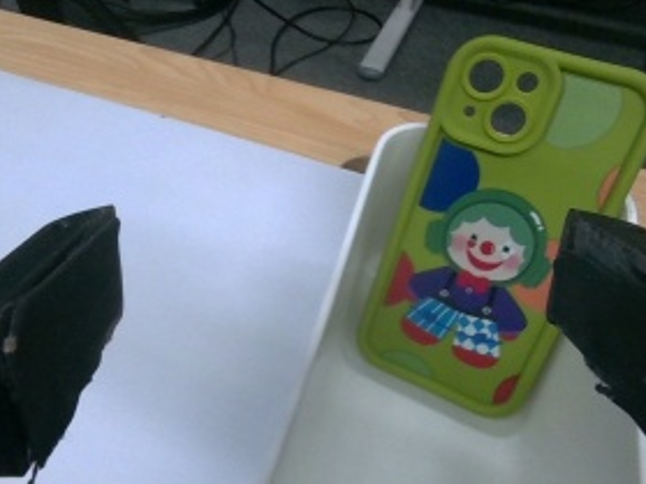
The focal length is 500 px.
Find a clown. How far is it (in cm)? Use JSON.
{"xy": [487, 235], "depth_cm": 20.4}
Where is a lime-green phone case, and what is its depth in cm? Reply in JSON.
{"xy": [545, 123], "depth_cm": 18.8}
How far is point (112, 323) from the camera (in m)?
0.084
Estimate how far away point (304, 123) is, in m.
0.386
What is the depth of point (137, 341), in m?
0.251
